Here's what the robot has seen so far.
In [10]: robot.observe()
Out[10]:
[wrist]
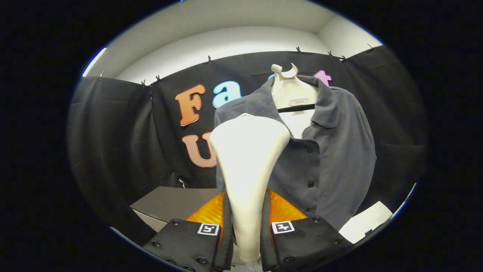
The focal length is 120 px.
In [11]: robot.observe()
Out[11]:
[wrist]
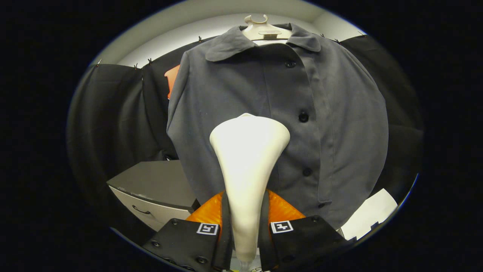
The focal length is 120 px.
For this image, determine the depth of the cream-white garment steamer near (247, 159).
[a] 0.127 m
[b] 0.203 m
[a] 0.127 m
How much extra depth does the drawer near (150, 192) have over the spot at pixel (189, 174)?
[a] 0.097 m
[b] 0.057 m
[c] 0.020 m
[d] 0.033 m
[b] 0.057 m
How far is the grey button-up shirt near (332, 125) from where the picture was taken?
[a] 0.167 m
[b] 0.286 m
[a] 0.167 m
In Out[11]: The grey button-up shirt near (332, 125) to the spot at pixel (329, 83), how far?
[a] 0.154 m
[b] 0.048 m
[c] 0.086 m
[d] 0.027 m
[c] 0.086 m
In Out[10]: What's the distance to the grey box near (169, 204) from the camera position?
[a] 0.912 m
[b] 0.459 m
[b] 0.459 m
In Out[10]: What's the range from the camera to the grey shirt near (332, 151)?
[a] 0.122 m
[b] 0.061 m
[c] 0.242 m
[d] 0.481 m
[c] 0.242 m
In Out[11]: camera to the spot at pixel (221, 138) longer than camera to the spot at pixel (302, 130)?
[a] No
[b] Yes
[a] No
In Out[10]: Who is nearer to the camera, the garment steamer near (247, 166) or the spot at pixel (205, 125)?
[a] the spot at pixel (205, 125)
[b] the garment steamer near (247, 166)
[b] the garment steamer near (247, 166)
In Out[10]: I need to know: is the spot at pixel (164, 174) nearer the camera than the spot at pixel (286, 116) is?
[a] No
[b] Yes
[a] No
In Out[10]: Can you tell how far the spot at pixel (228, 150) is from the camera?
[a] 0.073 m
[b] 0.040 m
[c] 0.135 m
[c] 0.135 m
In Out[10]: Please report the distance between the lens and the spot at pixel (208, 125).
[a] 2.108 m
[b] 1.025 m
[b] 1.025 m
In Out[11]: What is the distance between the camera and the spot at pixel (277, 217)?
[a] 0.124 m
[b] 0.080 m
[b] 0.080 m
